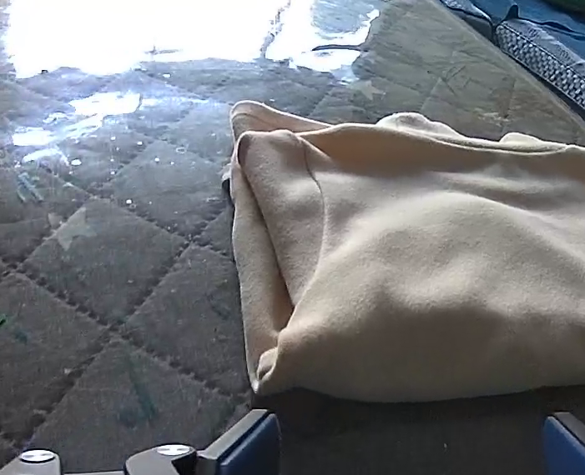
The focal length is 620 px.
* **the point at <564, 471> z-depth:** 0.117 m
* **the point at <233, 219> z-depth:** 0.261 m
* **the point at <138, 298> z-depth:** 0.236 m
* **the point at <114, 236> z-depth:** 0.257 m
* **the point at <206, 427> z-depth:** 0.200 m
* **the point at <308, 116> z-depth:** 0.355 m
